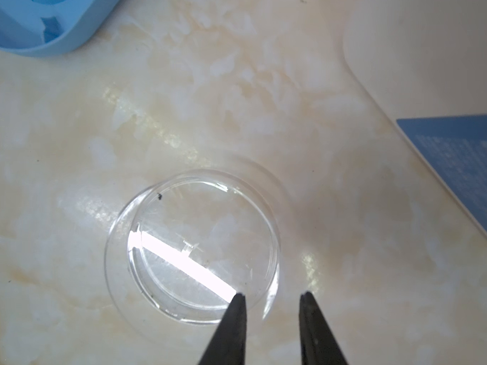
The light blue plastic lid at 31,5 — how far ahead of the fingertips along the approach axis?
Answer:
8.2 cm
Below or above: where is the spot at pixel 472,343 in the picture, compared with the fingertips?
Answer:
Below
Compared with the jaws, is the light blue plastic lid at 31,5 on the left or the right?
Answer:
Left
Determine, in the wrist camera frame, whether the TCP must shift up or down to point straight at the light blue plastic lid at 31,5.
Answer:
Up
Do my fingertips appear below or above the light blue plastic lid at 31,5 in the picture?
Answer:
Below
